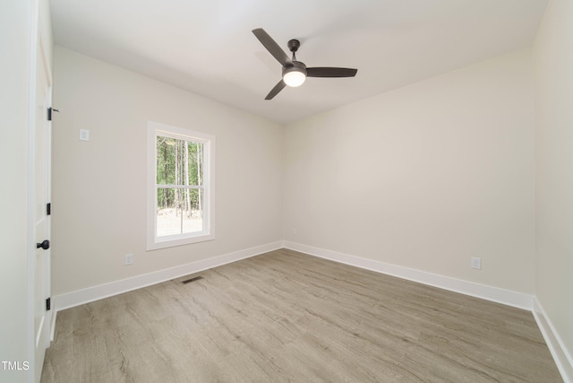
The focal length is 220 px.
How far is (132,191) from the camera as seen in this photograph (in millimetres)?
2705

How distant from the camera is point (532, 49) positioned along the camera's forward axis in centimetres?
224

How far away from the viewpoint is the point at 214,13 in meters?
1.85

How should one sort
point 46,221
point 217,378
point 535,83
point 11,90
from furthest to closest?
point 535,83
point 46,221
point 217,378
point 11,90

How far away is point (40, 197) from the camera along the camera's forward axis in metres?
1.50

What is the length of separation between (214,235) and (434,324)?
300 cm

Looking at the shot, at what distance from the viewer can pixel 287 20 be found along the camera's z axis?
1.90m

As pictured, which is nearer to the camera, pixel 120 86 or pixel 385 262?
pixel 120 86

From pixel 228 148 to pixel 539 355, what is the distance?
409cm

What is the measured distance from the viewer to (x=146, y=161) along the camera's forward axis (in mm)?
2812

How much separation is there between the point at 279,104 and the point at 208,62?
143 cm

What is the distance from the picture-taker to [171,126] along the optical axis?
3.04 metres

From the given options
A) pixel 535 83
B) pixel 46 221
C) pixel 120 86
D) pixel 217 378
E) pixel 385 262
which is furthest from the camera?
pixel 385 262

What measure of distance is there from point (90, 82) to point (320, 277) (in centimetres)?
366

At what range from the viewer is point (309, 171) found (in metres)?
4.28

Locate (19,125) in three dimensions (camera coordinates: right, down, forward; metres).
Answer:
(-1.16, -0.29, 0.95)

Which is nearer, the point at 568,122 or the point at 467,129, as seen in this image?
the point at 568,122

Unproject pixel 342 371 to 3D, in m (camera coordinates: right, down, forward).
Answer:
(0.38, 1.22, 1.47)

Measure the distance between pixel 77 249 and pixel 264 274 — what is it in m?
2.18

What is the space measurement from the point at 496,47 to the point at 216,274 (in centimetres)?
429

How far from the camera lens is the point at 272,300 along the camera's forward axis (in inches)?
95.5

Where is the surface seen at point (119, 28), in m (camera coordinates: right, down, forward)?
(-1.54, -1.50, 2.01)

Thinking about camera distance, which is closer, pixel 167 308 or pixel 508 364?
pixel 508 364
